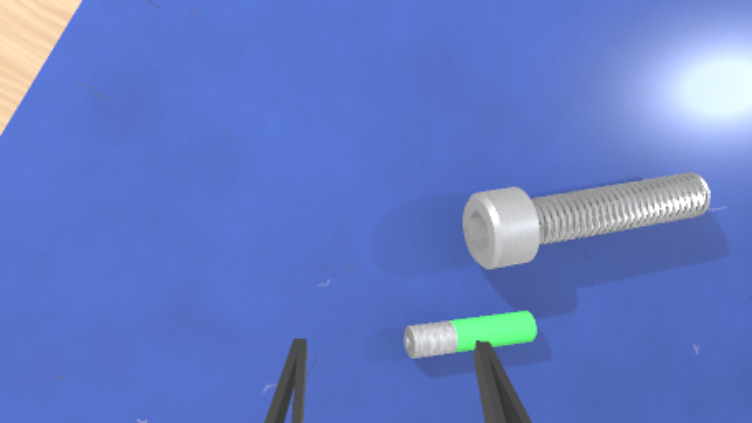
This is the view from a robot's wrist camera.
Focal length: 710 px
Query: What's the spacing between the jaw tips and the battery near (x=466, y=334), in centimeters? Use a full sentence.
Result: The battery near (x=466, y=334) lies roughly 10.4 centimeters from the fingertips.
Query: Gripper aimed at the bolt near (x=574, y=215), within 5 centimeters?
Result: No
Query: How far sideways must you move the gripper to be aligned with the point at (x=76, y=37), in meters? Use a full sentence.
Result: The left/right displacement of the point at (x=76, y=37) relative to the tool tip is 0.083 meters to the left.
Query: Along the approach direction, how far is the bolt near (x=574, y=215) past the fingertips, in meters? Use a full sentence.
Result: The along-axis distance from the fingertips to the bolt near (x=574, y=215) works out to 0.093 meters.
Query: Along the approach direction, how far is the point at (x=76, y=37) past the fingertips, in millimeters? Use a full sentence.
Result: The remaining forward travel before the fingers are even with the point at (x=76, y=37) is 95 millimeters.
